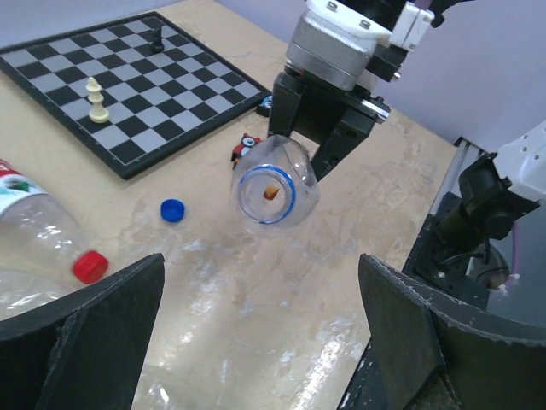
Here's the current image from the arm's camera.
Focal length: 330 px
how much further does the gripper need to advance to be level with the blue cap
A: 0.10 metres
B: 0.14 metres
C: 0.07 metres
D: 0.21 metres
D
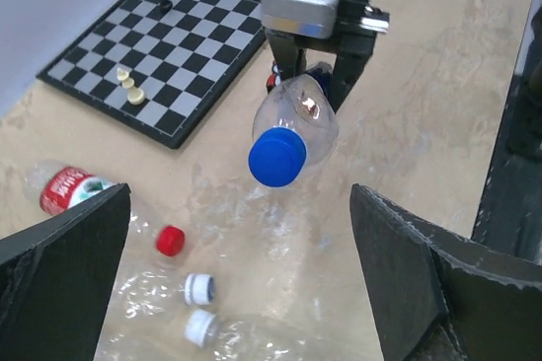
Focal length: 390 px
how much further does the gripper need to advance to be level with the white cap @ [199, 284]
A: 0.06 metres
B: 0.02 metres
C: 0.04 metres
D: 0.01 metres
A
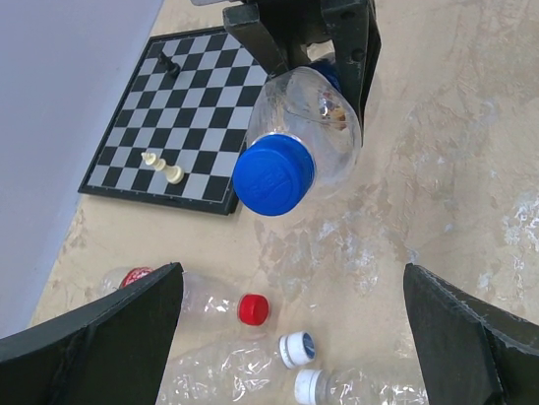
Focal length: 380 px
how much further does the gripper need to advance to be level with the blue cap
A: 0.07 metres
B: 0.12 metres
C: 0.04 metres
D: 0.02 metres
C
